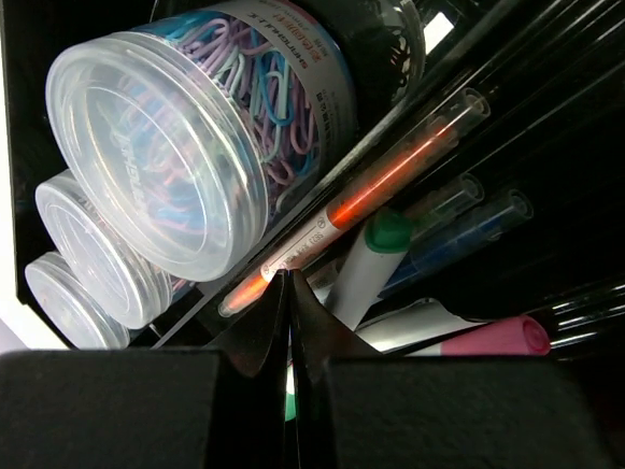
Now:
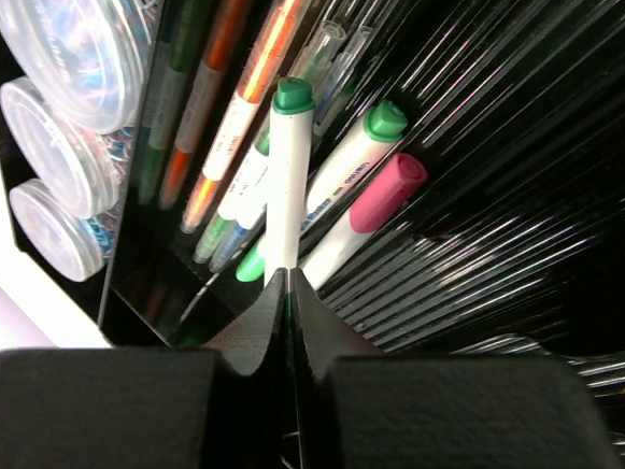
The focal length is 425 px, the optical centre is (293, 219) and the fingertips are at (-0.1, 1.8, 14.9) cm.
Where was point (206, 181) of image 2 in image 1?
[260, 280]
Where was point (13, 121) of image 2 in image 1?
[48, 216]
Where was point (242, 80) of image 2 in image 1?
[333, 203]
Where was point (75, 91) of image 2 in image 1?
[151, 222]
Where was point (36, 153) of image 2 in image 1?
[72, 250]
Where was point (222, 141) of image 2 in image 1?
[288, 250]
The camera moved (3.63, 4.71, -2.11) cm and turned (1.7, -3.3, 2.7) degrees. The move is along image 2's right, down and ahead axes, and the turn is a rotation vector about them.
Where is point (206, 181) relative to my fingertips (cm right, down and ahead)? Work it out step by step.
Same point in image 1: (260, 280)
Lens distortion: small
With the camera's turn undone = (260, 280) rotated by (-1.7, 3.3, -2.7) degrees = (288, 294)
Shift in y = 294 - 181 = 113 px
Pixels from centre = 294 - 219 = 75 px
Depth = (focal length · move down - pixels from centre · move ahead) / shift = (425 · 4.71 - 75 · (-2.11)) / 113 = (2001.75 - (-158.25)) / 113 = 2160 / 113 = 19.1 cm
Right of the camera = (x - centre x) · depth / focal length = (206 - 293) · 19.1 / 425 = -3.9 cm
Down from the camera = (y - centre y) · depth / focal length = (181 - 219) · 19.1 / 425 = -1.7 cm
Offset = (right, down, depth) - fingertips = (-3.9, -1.7, 19.1) - (-0.1, 1.8, 14.9) = (-3.8, -3.5, 4.2) cm
Would the fingertips close on that exact spot? no
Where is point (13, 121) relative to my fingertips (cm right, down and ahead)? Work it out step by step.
Same point in image 1: (48, 216)
Lens distortion: small
With the camera's turn undone = (48, 216) rotated by (-1.7, 3.3, -2.7) degrees = (80, 239)
Shift in y = 239 - 121 = 118 px
Pixels from centre = 239 - 219 = 20 px
Depth = (focal length · move down - pixels from centre · move ahead) / shift = (425 · 4.71 - 20 · (-2.11)) / 118 = (2001.75 - (-42.2)) / 118 = 2043.95 / 118 = 17.3 cm
Right of the camera ≈ -11.6 cm
Down from the camera ≈ -4.1 cm
Offset = (right, down, depth) - fingertips = (-11.6, -4.1, 17.3) - (-0.1, 1.8, 14.9) = (-11.5, -5.9, 2.4) cm
Would the fingertips close on that exact spot? no
